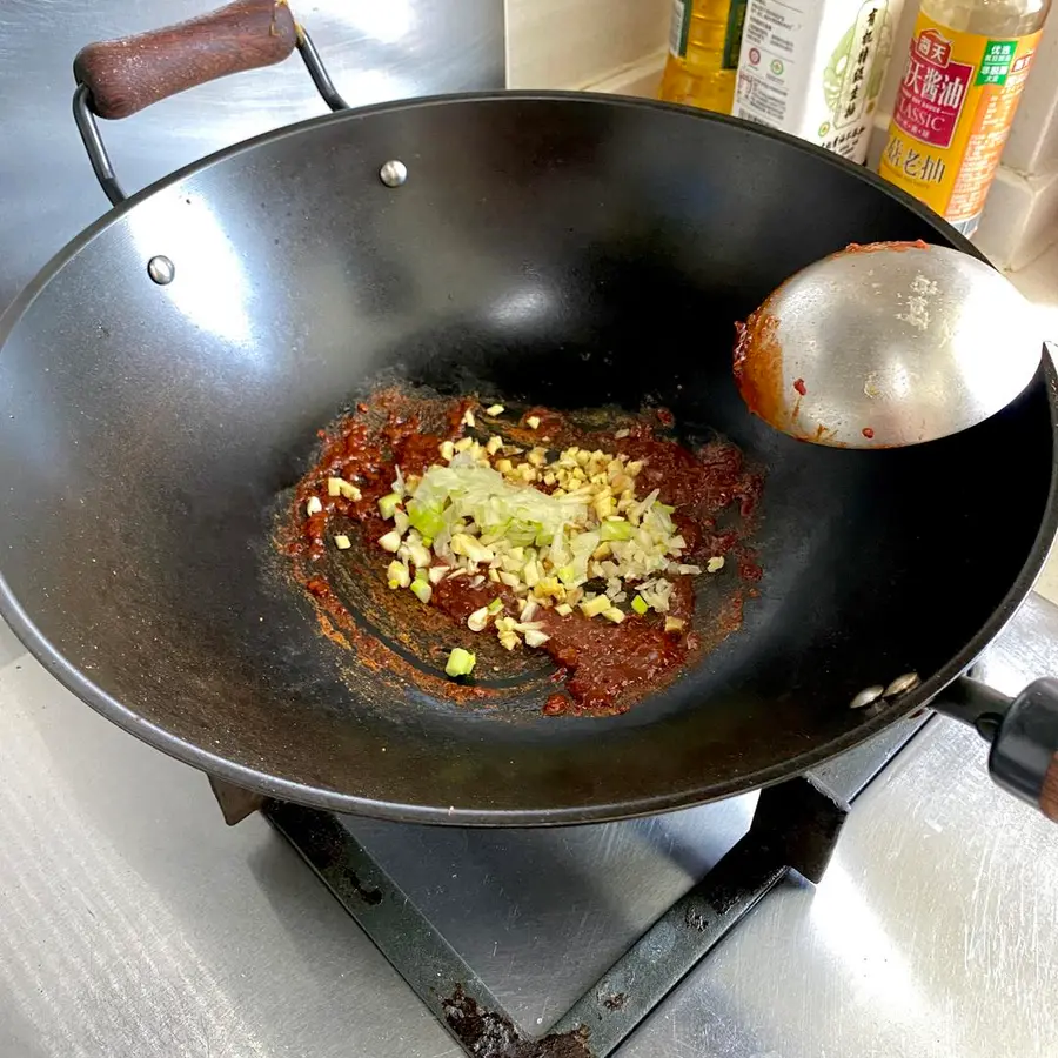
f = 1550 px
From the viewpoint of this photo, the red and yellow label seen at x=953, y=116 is 693 mm away.
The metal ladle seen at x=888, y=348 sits 545 mm from the camera.
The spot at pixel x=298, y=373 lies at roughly 691 mm from the camera.
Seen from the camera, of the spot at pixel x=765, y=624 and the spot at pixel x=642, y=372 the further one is the spot at pixel x=642, y=372.
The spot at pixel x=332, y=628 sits 626 mm from the camera.
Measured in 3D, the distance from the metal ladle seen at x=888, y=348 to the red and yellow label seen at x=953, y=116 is 201 mm.
